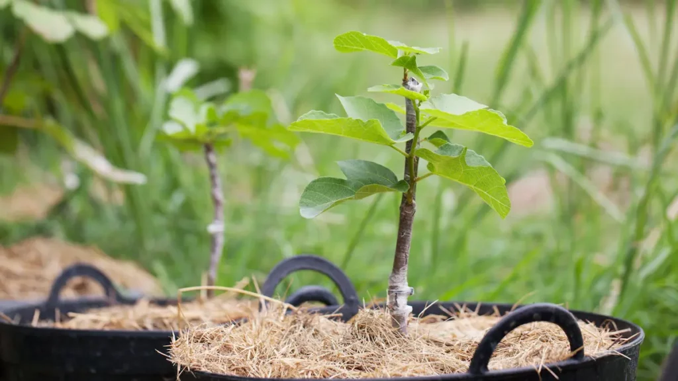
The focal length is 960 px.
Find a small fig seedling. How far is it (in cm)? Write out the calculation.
Pixel: (411, 135)
Edge pixels: (402, 332), (406, 45)
Size in the image = √((406 - 402)² + (332 - 45)²) = 287 px
Actual size ≈ 23.4 cm
Depth = focal length × actual size / size in the image = 960 × 23.4 / 287 = 78.3 cm
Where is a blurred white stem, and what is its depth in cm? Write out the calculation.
Pixel: (218, 217)
Edge pixels: (210, 143), (212, 296)
Size in the image = √((212 - 210)² + (296 - 143)²) = 153 px
Actual size ≈ 18.6 cm
Depth = focal length × actual size / size in the image = 960 × 18.6 / 153 = 116.7 cm
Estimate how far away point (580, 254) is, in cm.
146.2
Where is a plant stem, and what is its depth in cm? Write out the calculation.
Pixel: (405, 218)
Edge pixels: (399, 330), (405, 70)
Size in the image = √((405 - 399)² + (330 - 70)²) = 260 px
Actual size ≈ 22.1 cm
Depth = focal length × actual size / size in the image = 960 × 22.1 / 260 = 81.6 cm
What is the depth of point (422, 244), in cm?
164.3
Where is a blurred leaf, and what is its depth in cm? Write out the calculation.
Pixel: (84, 153)
Edge pixels: (15, 117), (145, 182)
Size in the image = √((145 - 15)² + (182 - 117)²) = 145 px
Actual size ≈ 21.5 cm
Depth = focal length × actual size / size in the image = 960 × 21.5 / 145 = 142.3 cm
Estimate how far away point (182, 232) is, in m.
1.811
